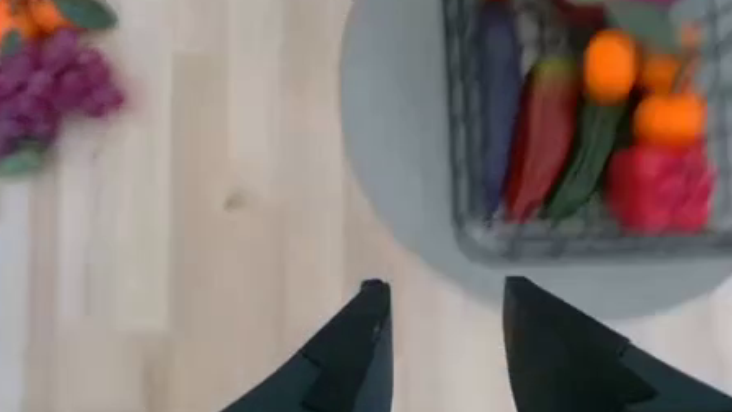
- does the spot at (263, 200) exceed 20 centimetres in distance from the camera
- yes
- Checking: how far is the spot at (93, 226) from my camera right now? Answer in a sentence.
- I'd say 44.7 centimetres.
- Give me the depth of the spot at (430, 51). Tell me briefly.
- Depth: 43.2 centimetres.
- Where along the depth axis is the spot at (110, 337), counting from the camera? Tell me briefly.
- Depth: 43.7 centimetres.
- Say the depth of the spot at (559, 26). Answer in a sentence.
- It's 41.7 centimetres away.
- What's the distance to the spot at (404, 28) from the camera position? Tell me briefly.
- Looks like 43.5 centimetres.
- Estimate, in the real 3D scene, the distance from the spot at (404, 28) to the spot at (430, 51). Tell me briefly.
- approx 2.9 centimetres
